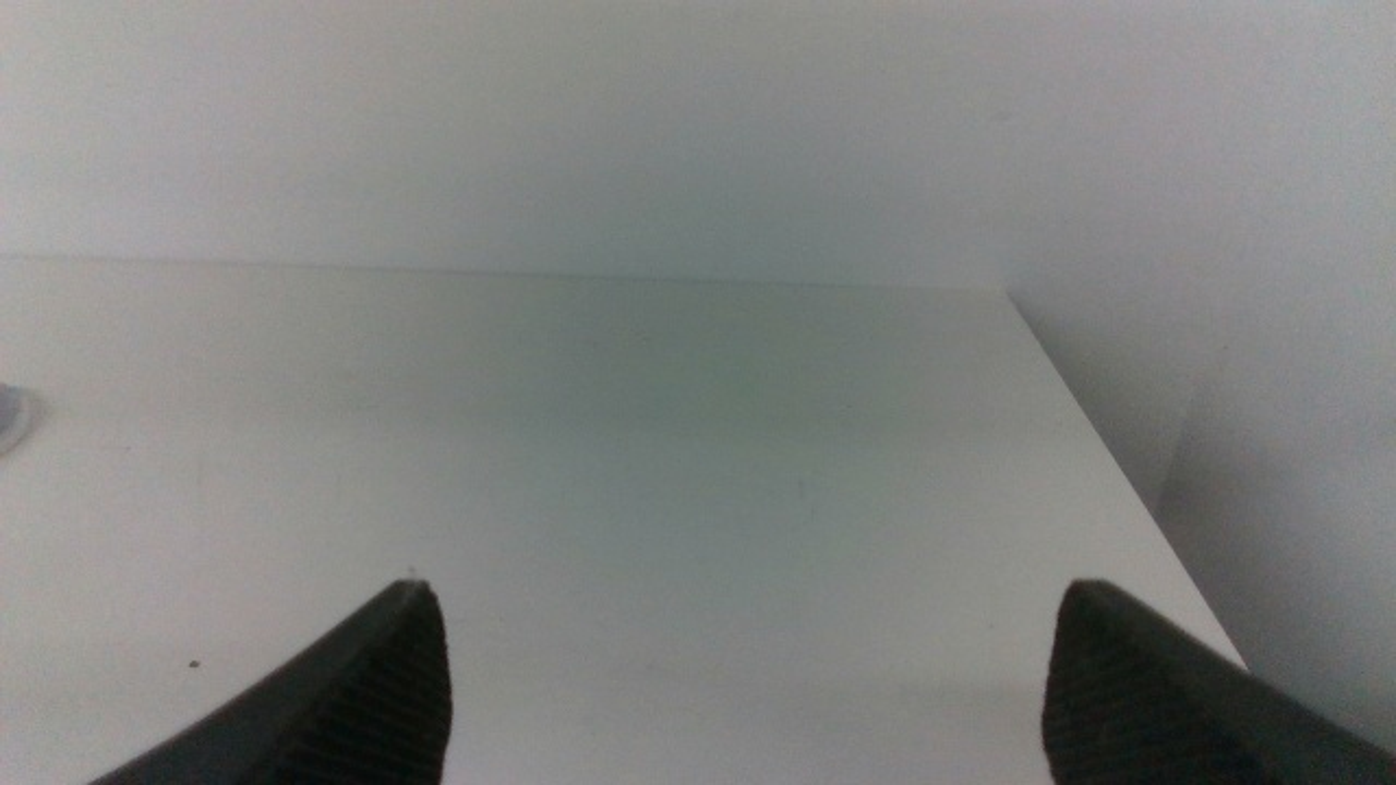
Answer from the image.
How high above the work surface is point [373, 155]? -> Its height is 75 millimeters.
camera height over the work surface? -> The camera is at 243 millimeters.
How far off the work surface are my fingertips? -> I'd estimate 159 millimeters.
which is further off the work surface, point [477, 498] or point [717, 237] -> Point [717, 237] is higher.
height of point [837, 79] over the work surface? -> Its height is 133 millimeters.
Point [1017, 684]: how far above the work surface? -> Its height is 0 millimeters.
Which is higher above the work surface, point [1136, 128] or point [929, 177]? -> It's point [1136, 128].
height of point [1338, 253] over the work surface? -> Its height is 64 millimeters.
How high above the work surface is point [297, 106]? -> It's 103 millimeters up.
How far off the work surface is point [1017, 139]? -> Its height is 102 millimeters.
